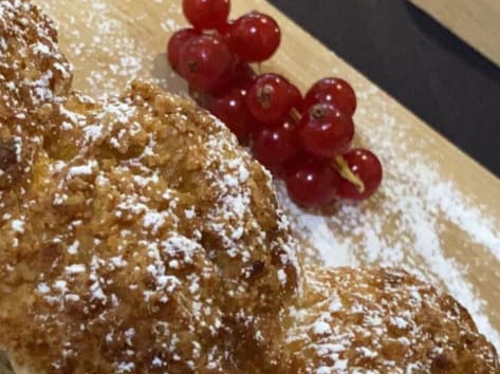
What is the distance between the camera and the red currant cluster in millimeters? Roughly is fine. 293
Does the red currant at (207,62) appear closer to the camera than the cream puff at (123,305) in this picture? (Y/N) N.
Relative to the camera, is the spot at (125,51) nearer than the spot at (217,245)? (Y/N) N.
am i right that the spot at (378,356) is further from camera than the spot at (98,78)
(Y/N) N.
